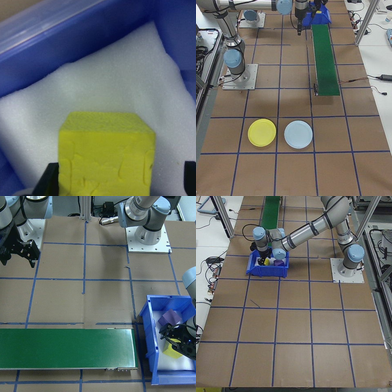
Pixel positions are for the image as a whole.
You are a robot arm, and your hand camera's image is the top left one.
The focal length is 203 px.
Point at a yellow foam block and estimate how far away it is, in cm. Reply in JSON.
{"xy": [106, 164], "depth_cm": 11.8}
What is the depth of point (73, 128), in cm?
11.9
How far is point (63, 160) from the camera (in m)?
0.117
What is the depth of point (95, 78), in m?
0.174
